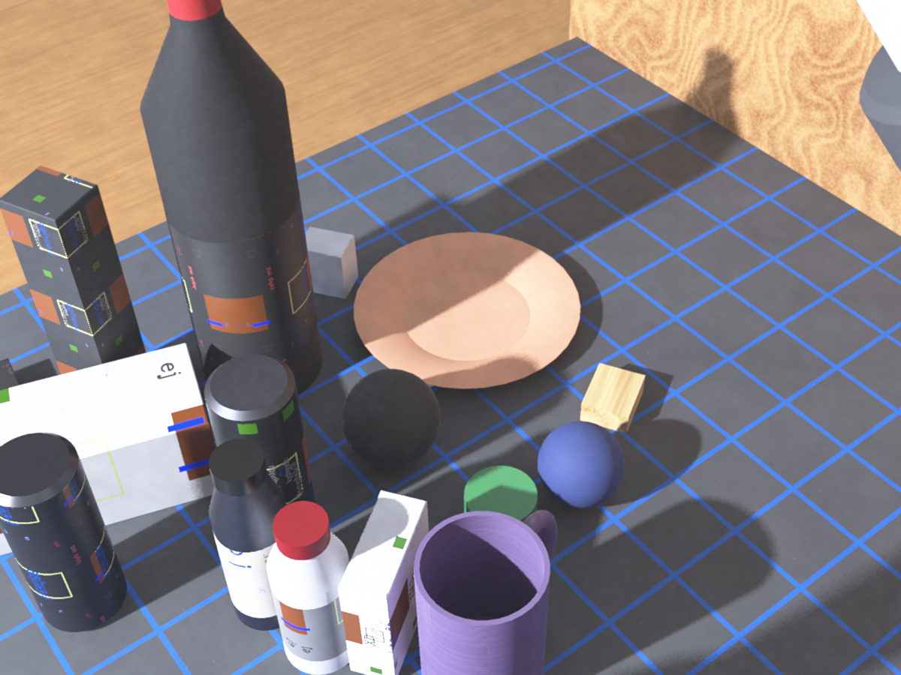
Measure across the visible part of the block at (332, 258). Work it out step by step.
Physical span ≈ 5.2 cm
Edges: (329, 230), (336, 296)
Span in pixels = sqrt((336 - 329)^2 + (296 - 230)^2) = 66 px
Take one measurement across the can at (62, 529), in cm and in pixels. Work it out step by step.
Physical span ≈ 5.1 cm
Edges: (11, 549), (100, 515)
Span in pixels = sqrt((100 - 11)^2 + (549 - 515)^2) = 95 px
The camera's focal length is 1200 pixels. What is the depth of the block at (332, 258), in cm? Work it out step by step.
Depth = focal length * physical span / span in pixels = 1200 * 5.2 / 66 = 94.5 cm
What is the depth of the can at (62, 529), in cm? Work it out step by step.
Depth = focal length * physical span / span in pixels = 1200 * 5.1 / 95 = 64.4 cm
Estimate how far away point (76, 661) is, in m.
0.723
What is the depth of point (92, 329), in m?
0.780
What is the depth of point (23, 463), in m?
0.660
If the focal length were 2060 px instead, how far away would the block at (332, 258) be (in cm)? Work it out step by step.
Depth = focal length * physical span / span in pixels = 2060 * 5.2 / 66 = 162.3 cm
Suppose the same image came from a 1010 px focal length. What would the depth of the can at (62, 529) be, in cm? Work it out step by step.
Depth = focal length * physical span / span in pixels = 1010 * 5.1 / 95 = 54.2 cm
